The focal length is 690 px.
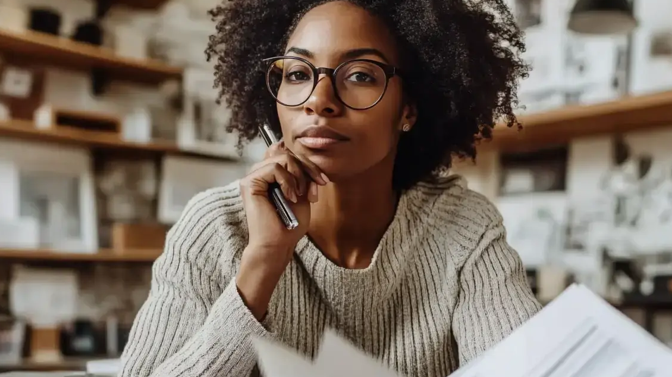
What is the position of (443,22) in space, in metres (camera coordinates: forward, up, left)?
(1.07, 0.26, -0.17)

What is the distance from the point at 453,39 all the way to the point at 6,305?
7.31ft

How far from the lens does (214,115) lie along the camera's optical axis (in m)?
3.25

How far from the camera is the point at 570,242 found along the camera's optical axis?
244 centimetres

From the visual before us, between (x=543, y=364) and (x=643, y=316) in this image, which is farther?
(x=643, y=316)

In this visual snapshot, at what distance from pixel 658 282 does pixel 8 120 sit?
2.32m

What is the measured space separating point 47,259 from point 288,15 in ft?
6.57

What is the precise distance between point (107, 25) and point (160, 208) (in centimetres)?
83

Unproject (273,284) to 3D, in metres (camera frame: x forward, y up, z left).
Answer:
(0.82, -0.11, 0.07)

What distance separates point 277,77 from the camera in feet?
3.67

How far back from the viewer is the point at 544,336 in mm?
604

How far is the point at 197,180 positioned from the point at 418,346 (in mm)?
2359

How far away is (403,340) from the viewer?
3.21 feet

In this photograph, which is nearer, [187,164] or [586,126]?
[586,126]

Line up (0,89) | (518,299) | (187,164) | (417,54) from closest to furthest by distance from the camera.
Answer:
(518,299)
(417,54)
(0,89)
(187,164)

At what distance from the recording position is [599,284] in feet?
7.67

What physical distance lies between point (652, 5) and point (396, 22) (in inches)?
61.5

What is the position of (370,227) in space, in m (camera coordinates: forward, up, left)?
(1.07, -0.06, -0.05)

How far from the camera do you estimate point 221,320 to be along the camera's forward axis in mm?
782

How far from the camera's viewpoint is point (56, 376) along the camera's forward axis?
39.8 inches

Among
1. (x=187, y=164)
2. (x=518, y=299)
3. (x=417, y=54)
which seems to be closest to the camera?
(x=518, y=299)

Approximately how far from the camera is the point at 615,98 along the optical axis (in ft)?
7.15

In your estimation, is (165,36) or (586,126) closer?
(586,126)
